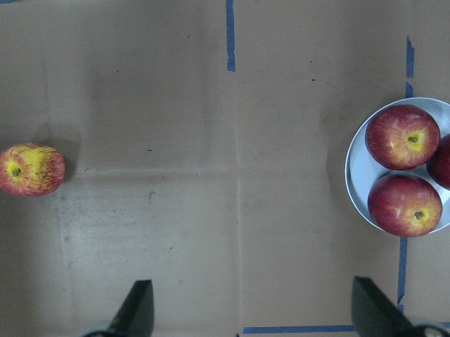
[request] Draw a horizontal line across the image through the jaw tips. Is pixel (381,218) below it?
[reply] No.
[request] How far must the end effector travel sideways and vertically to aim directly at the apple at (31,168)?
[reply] 24.6 cm to the left and 3.5 cm up.
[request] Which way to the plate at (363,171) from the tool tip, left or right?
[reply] For the plate at (363,171), it's right.
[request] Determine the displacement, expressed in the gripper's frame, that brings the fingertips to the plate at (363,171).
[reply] Move 16.9 cm to the right, 2.6 cm up and 28.4 cm forward.
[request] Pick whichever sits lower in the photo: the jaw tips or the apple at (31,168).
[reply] In the photo, the jaw tips appear lower than the apple at (31,168).
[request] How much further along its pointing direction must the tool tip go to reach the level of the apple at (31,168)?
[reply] Around 23.0 cm to go.
